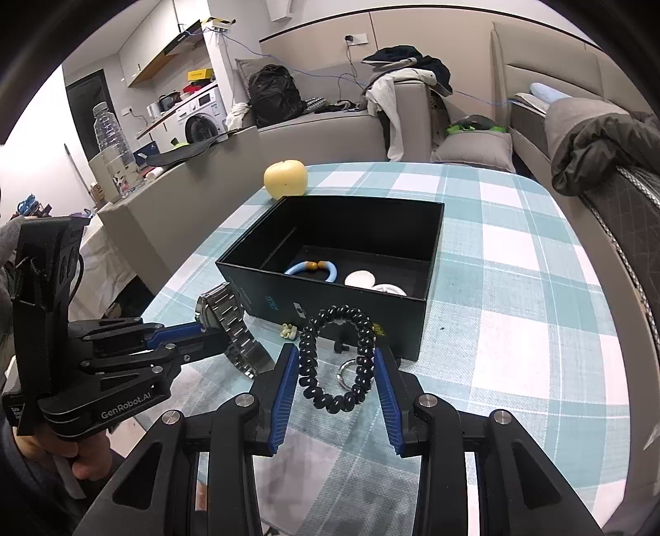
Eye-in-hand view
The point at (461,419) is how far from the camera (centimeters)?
6.7 centimeters.
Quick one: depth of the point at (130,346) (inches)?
Maybe 5.4 inches.
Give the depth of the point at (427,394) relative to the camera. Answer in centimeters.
Somewhere near 7.6 centimeters.
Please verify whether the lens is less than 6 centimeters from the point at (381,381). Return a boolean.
False
